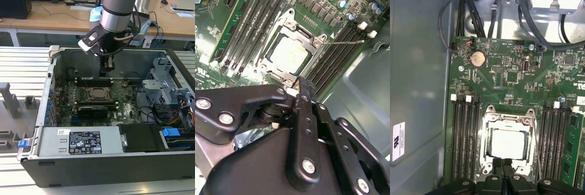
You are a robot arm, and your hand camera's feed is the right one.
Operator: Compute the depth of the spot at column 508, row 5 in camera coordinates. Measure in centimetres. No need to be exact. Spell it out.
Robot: Twenty-five centimetres.
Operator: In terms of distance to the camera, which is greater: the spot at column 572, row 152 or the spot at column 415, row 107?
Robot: The spot at column 572, row 152.
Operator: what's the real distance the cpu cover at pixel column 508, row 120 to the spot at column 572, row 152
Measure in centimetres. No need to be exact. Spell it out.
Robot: Nine centimetres.
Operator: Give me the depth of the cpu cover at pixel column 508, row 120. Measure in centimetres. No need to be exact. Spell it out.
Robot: Twenty-four centimetres.
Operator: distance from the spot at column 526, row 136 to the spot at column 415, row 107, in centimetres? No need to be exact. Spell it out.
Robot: Fifteen centimetres.
